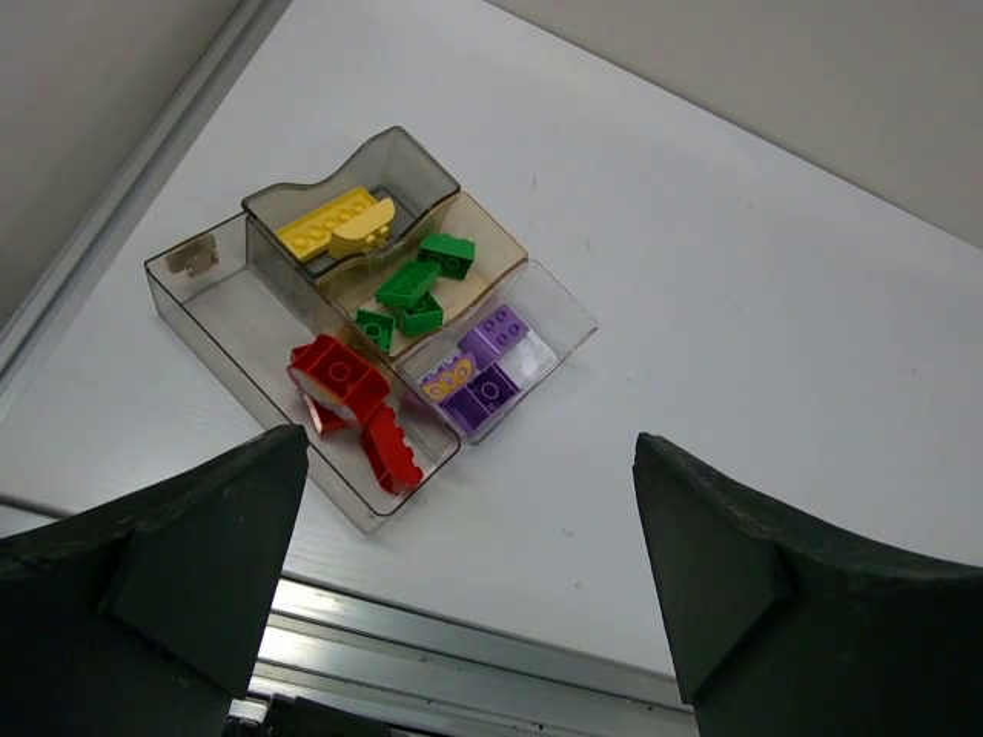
Please estimate the real-world length of the green brick near column 441, row 249, taking its longest visible dimension.
=> approx. 2 in
Taking depth into account, what's the distance between the green brick near column 441, row 249 and the purple brick near column 499, row 329?
=> approx. 3 in
What's the camera's distance to the purple brick near column 499, row 329?
=> approx. 20 in
Where along the depth axis is the green brick near column 441, row 249, counting from the camera?
=> approx. 20 in
Please check if the green brick near column 441, row 249's width goes beyond 0.69 in. True or false?
=> true
